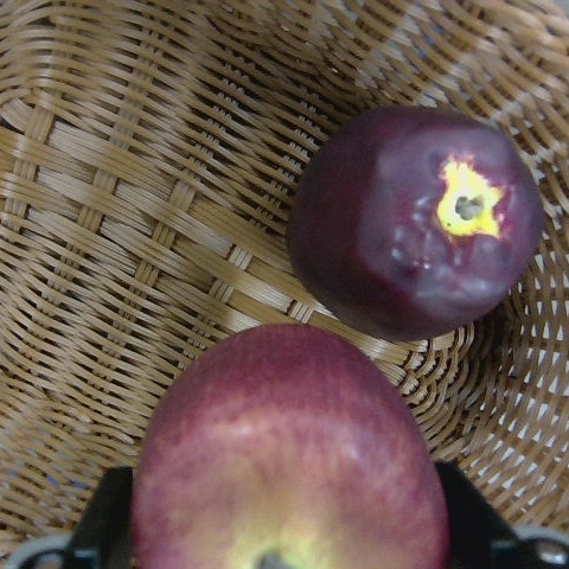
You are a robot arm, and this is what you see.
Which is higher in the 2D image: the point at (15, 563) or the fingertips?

the fingertips

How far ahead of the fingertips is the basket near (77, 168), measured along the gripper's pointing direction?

7.2 cm

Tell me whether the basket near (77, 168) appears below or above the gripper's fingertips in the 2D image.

above

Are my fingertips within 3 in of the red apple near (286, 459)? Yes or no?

yes

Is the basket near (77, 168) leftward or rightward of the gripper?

left

